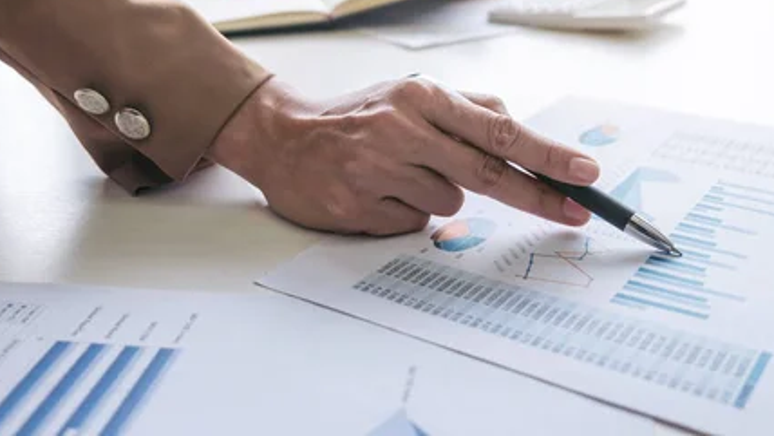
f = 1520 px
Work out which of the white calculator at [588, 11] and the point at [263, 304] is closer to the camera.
point at [263, 304]
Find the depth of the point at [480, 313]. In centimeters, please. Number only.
88
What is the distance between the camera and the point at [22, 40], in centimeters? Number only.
100
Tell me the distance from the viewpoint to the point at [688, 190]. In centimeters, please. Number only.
99
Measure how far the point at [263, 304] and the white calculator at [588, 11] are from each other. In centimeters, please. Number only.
54
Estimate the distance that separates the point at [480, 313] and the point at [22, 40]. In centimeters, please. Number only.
35
